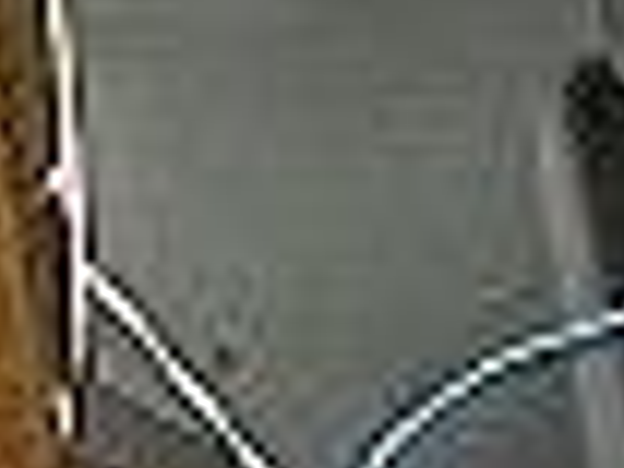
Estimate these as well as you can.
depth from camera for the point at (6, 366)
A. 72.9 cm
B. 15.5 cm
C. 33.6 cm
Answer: A
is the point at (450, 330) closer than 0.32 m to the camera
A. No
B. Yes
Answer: A
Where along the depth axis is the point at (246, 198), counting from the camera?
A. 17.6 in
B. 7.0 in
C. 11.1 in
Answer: A
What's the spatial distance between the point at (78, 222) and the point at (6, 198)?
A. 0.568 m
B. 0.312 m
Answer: B
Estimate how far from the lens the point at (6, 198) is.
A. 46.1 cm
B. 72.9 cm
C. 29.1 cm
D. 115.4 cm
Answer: B
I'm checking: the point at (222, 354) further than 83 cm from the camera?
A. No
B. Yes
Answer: A
